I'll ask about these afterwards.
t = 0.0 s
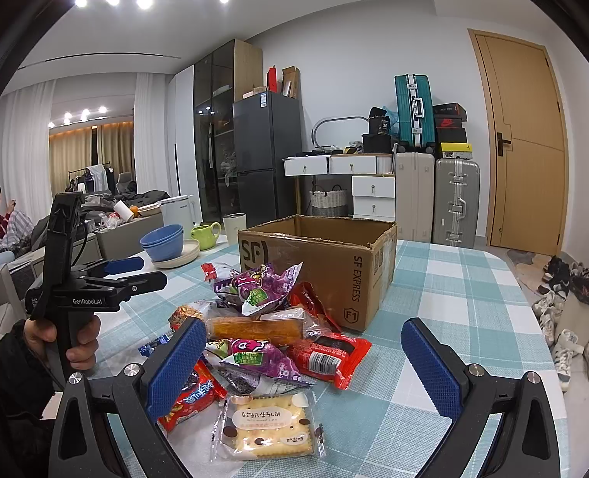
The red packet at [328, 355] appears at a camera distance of 0.22 meters.
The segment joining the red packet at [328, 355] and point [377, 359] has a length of 0.07 meters.
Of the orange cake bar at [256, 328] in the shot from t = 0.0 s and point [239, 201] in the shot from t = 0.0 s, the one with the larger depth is point [239, 201] in the shot from t = 0.0 s.
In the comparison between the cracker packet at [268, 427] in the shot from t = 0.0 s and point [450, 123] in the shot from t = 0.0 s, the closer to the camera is the cracker packet at [268, 427] in the shot from t = 0.0 s.
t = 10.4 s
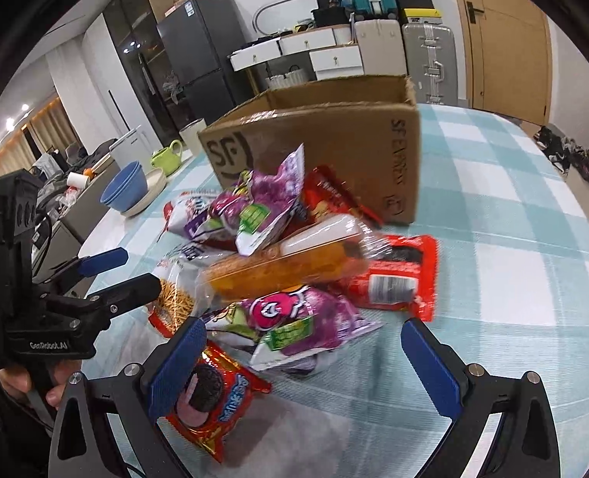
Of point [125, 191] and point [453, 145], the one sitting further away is point [125, 191].
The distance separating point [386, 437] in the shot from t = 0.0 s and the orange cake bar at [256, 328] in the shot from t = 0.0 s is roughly 0.17 meters.
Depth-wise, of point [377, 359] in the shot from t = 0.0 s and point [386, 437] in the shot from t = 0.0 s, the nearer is point [386, 437] in the shot from t = 0.0 s.
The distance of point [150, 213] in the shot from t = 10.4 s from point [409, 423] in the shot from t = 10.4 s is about 0.51 meters.
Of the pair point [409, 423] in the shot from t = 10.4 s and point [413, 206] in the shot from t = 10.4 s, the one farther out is point [413, 206] in the shot from t = 10.4 s.
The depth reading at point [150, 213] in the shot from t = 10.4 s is 0.42 meters.
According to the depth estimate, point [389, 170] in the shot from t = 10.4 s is 0.18 meters from the camera.
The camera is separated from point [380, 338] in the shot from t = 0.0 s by 0.28 meters.
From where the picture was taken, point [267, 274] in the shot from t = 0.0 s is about 0.28 meters away.
